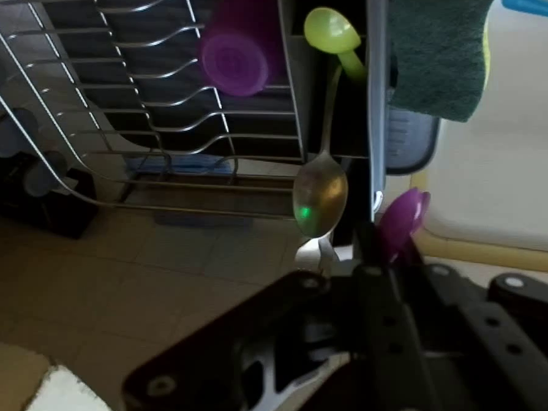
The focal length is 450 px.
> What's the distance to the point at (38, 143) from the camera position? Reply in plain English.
Looks like 48.0 centimeters.
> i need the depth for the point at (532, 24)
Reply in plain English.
I'd say 52.9 centimeters.
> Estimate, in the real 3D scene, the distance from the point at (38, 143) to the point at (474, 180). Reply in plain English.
The distance is about 60.9 centimeters.
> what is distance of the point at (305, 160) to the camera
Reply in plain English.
34.6 centimeters.
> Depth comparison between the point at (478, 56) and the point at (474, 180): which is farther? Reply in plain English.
Looks like the point at (474, 180).
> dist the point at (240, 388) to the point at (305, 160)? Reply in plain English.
Around 26.9 centimeters, point to point.
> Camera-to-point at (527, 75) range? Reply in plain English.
About 57.3 centimeters.
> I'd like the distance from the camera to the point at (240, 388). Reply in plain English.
I'd estimate 8.8 centimeters.
